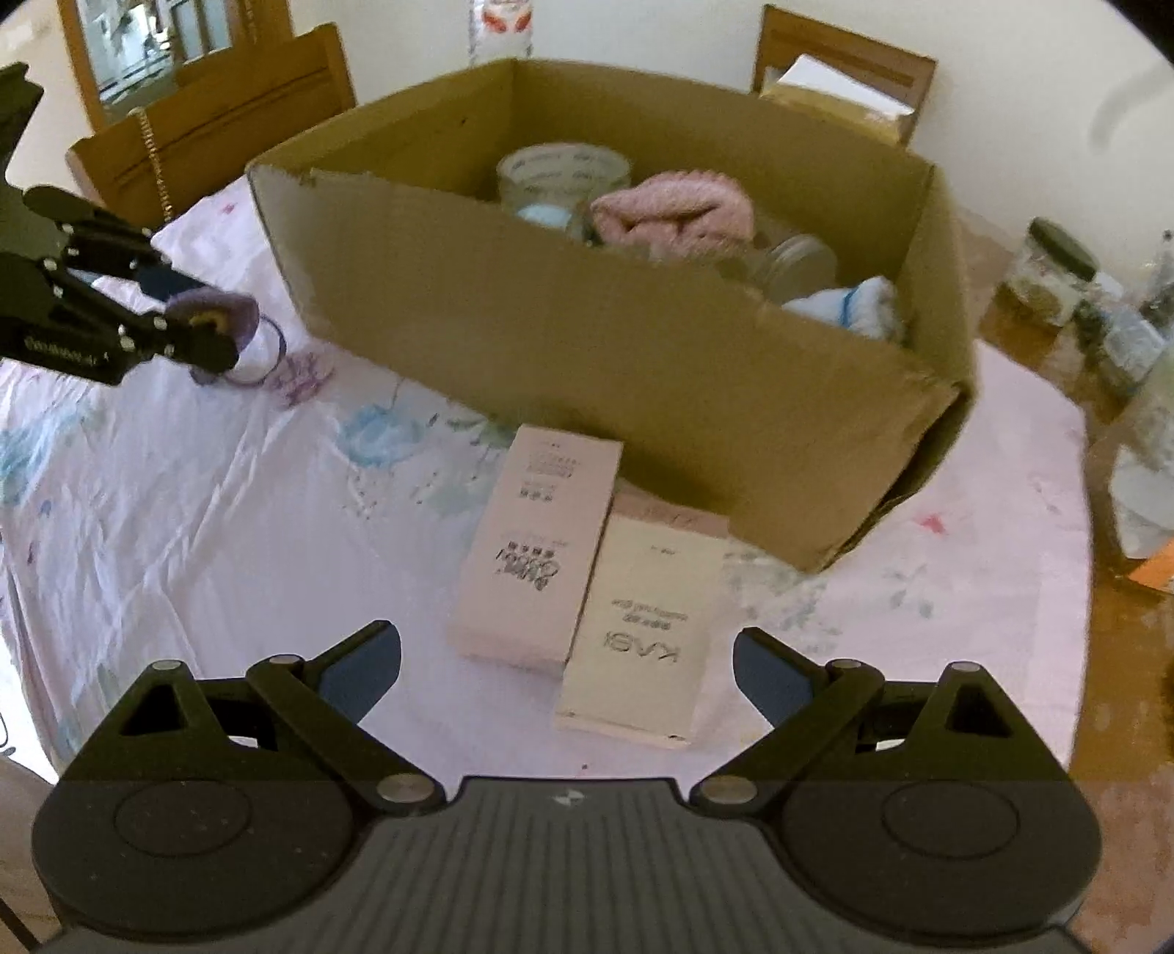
Jaw opening for the white nail glue box at (527, 564)? (in cm)
=> About 3.8 centimetres.
closer one? the pink knitted cloth / the white nail glue box at (527, 564)
=> The white nail glue box is nearer the lens.
